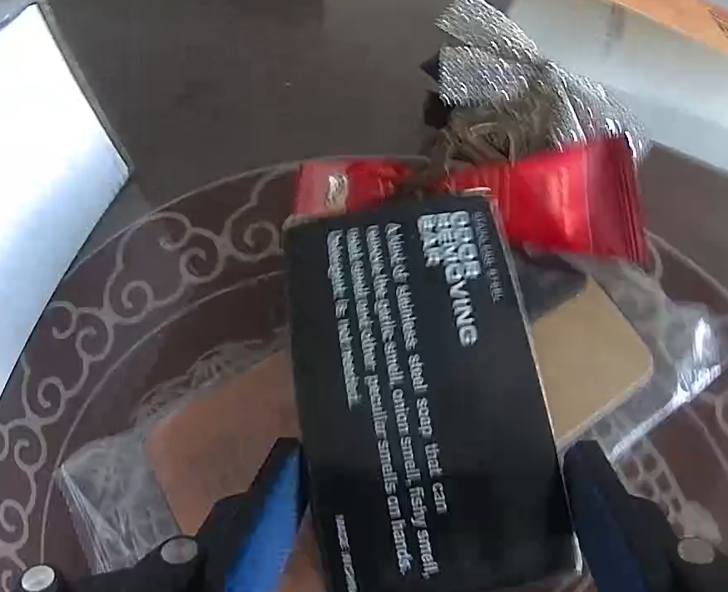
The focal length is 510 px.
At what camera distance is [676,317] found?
15.0 cm

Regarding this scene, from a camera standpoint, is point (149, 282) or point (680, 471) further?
point (149, 282)

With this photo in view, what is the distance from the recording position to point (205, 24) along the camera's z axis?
269 millimetres

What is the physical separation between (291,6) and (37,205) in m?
0.186

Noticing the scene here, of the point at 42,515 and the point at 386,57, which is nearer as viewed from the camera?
the point at 42,515

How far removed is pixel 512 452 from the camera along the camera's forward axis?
0.105 meters

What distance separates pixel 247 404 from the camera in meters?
0.153

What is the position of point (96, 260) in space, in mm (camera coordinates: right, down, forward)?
(-114, -16, 196)

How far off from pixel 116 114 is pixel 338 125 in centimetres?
12.5

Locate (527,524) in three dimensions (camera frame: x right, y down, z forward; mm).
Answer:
(34, 48, 97)

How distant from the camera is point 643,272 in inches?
6.65

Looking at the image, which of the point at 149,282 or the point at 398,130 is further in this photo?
the point at 398,130

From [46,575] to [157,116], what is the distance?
0.720ft

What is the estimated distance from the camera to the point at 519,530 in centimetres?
9.7

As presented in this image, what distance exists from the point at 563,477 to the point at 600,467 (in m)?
0.011

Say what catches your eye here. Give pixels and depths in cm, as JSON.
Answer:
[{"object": "black box", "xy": [425, 398], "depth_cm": 11.2}, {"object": "red packet", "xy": [567, 206], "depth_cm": 13.9}, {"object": "silver patterned packet", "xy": [500, 73], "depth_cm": 15.7}]

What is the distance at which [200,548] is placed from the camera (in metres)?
0.077

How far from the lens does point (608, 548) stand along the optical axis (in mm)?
77
